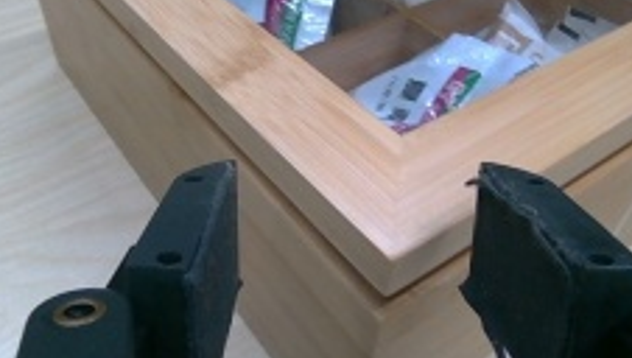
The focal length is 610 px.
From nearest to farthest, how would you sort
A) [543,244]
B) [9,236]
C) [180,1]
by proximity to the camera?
[543,244] → [180,1] → [9,236]

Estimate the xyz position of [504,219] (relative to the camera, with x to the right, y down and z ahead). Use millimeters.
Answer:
(27, 6, 88)

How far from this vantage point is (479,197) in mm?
100

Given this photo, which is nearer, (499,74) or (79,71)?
(499,74)

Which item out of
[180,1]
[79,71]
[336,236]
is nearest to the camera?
[336,236]

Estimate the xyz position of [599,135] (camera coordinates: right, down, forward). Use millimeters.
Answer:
(61, -9, 131)

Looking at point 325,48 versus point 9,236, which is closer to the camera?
point 325,48

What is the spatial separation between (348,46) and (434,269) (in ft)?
0.280

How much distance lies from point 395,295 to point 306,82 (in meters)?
0.053

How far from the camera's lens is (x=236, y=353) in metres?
0.191

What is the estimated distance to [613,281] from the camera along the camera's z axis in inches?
2.73

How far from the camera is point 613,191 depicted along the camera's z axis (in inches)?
6.42

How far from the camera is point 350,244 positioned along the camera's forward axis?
11.5 centimetres

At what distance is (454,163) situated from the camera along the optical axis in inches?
4.84

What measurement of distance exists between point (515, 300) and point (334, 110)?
0.064 m

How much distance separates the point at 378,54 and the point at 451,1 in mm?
35

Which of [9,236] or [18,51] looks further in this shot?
[18,51]

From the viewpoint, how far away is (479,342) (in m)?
0.174

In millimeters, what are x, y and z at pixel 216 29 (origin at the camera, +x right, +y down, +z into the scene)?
(-25, -38, 156)

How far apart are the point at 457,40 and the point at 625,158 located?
5.5 centimetres

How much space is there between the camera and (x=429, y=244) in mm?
110

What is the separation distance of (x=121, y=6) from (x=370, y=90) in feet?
0.243

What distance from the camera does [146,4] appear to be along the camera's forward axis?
0.164m
